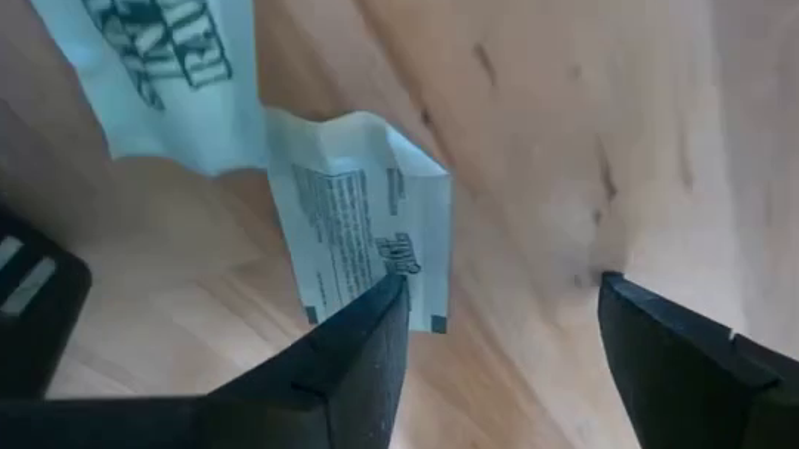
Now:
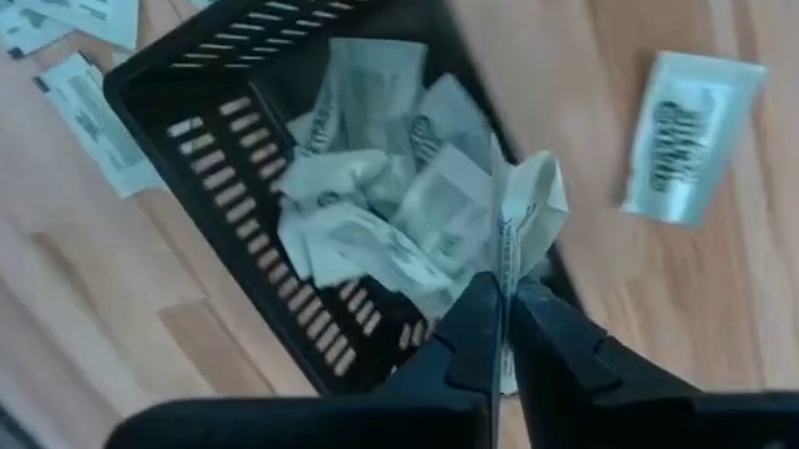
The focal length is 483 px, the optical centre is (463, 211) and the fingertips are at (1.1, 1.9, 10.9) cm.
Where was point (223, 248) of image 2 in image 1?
out of view
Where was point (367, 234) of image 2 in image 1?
out of view
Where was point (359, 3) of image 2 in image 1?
out of view
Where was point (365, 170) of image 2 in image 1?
out of view
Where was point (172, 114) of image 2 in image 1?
out of view
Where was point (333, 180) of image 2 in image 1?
out of view
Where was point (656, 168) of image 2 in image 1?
[124, 54]
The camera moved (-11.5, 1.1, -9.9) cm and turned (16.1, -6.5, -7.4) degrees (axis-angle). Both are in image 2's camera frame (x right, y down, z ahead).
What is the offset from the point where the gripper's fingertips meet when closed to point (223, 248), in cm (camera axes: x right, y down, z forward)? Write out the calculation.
In image 1: out of view, so can't triangulate
Estimated depth ≈ 16.6 cm
Right of the camera = (x - centre x) * depth / focal length = (223 - 463) * 16.6 / 483 = -8.2 cm
Down from the camera = (y - centre y) * depth / focal length = (248 - 211) * 16.6 / 483 = 1.3 cm
From the fingertips = (right, down, depth) - fingertips = (-8.2, 1.3, 16.6) - (1.1, 1.9, 10.9) = (-9.3, -0.6, 5.7) cm
Between the fingers? no
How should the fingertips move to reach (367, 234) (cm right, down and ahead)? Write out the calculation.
In image 1: out of view, so can't triangulate
Estimated depth ≈ 18.2 cm
Right of the camera = (x - centre x) * depth / focal length = (367 - 463) * 18.2 / 483 = -3.6 cm
Down from the camera = (y - centre y) * depth / focal length = (234 - 211) * 18.2 / 483 = 0.9 cm
From the fingertips = (right, down, depth) - fingertips = (-3.6, 0.9, 18.2) - (1.1, 1.9, 10.9) = (-4.7, -1.0, 7.3) cm
Between the fingers? no
